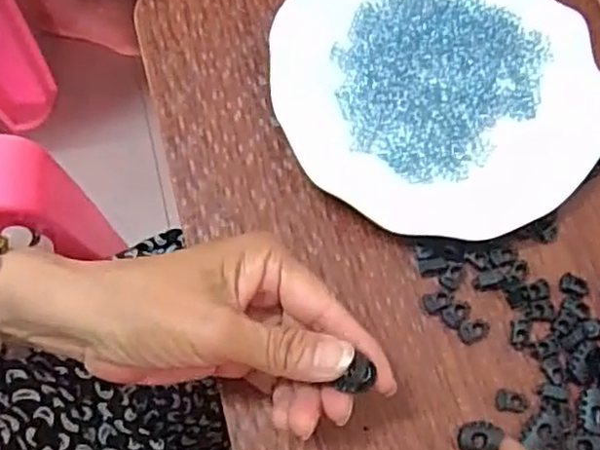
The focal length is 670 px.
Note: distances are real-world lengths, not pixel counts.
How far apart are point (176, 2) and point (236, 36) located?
41mm

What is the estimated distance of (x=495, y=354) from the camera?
0.344m

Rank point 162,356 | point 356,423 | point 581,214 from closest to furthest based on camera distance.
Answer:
point 162,356
point 356,423
point 581,214

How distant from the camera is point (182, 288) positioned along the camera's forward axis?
0.918ft

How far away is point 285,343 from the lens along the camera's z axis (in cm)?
28.2

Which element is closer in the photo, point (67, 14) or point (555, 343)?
point (555, 343)

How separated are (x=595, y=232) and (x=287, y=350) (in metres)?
0.195

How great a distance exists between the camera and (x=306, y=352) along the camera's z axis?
0.284 metres

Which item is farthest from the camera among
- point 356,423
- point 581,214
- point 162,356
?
point 581,214

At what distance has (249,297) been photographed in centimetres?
29.9

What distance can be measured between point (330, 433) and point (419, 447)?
4.4cm

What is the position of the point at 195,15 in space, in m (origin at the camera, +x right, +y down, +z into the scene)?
(-0.061, -0.125, 0.406)

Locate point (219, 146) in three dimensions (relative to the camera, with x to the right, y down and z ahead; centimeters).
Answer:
(-4.4, -4.3, 37.8)

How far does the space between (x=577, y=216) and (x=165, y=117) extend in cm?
23.7

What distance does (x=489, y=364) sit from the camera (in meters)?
0.343

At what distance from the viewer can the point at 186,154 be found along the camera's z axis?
0.377 m

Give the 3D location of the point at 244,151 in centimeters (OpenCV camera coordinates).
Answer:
(-3.0, -4.1, 37.6)

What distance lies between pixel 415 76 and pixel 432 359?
15.8 cm

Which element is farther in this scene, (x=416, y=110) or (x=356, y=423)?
(x=416, y=110)

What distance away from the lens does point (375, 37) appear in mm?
386

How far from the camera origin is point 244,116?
0.384 m

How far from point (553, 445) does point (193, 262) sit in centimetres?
19.5

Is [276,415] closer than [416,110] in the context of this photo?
Yes
